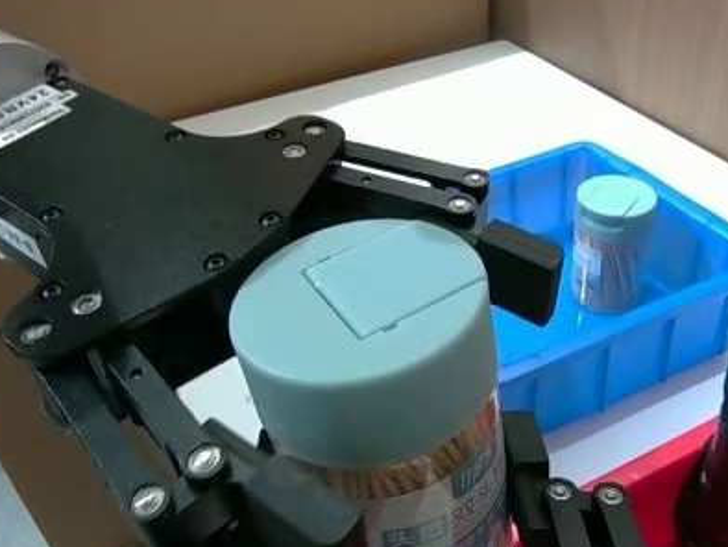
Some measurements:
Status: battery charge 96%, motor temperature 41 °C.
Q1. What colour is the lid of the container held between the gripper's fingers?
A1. Pale teal

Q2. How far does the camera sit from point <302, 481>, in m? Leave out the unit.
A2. 0.121

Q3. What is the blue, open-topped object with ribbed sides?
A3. A plastic bin

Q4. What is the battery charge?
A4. The battery charge is 96%.

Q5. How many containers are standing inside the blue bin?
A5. There is one container in the blue bin.

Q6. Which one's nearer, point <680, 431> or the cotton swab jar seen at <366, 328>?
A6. cotton swab jar seen at <366, 328>

